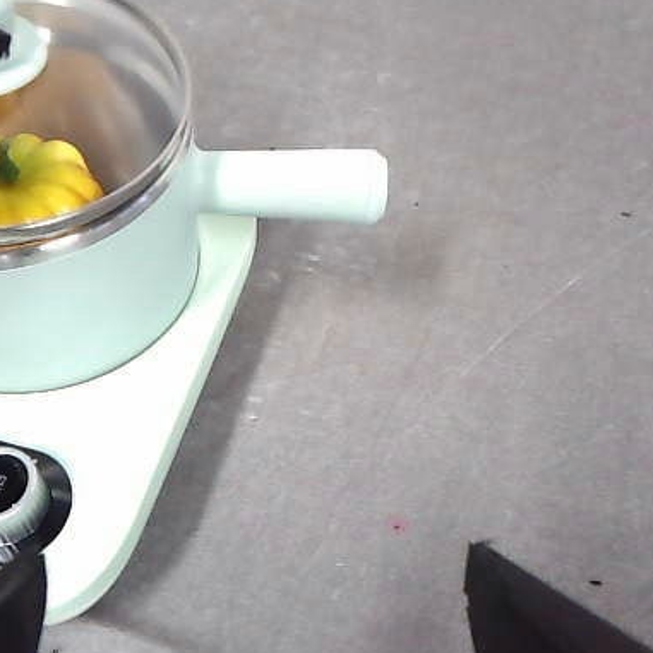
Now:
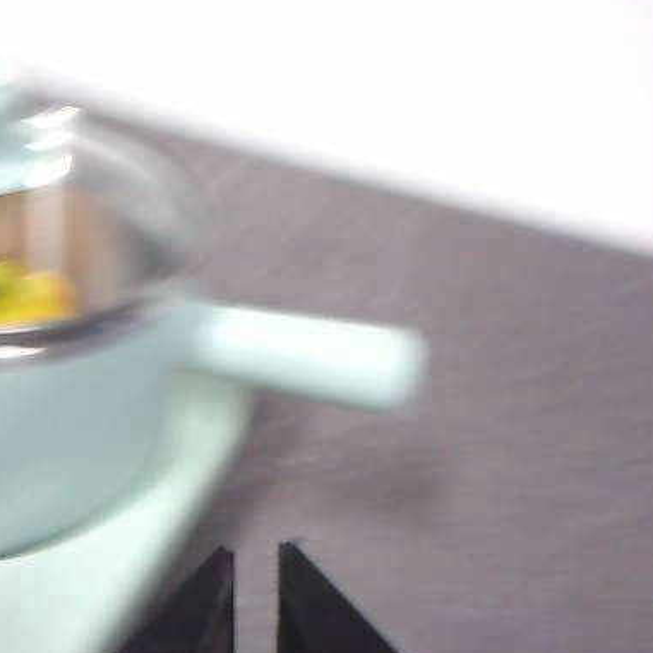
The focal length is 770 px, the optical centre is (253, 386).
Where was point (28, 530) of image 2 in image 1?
[98, 361]
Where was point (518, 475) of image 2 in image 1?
[505, 245]
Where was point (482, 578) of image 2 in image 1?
[470, 342]
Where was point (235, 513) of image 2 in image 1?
[260, 315]
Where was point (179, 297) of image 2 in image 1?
[183, 158]
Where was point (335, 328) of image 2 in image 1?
[319, 160]
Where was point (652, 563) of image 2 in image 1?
[618, 308]
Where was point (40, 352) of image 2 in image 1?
[83, 234]
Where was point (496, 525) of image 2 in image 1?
[483, 294]
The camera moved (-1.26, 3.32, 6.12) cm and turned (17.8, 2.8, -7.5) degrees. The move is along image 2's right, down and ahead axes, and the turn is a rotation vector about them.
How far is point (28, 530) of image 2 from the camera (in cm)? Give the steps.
Match in image 1: (98, 361)
Lens distortion: small
Corrected for the turn = (98, 361) rotated by (-17.8, -2.8, 7.5) degrees = (41, 582)
Parallax in y = 582 − 530 = 52 px
Pixels from centre = 582 − 386 = 196 px
Depth = (focal length × move down − pixels from centre × move ahead) / parallax = (770 × 3.32 − 196 × 6.12) / 52 = (2556.4 − 1199.52) / 52 = 1356.88 / 52 = 26.1 cm
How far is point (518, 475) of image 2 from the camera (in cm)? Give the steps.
Match in image 1: (505, 245)
Lens distortion: small
Corrected for the turn = (505, 245) rotated by (-17.8, -2.8, 7.5) degrees = (464, 517)
Parallax in x = 464 − 518 = -54 px
Pixels from centre = 464 − 253 = 211 px
Depth = (focal length × move right − pixels from centre × move ahead) / parallax = (770 × (-1.26) − 211 × 6.12) / (-54) = (-970.2 − 1291.32) / (-54) = -2261.52 / (-54) = 41.9 cm
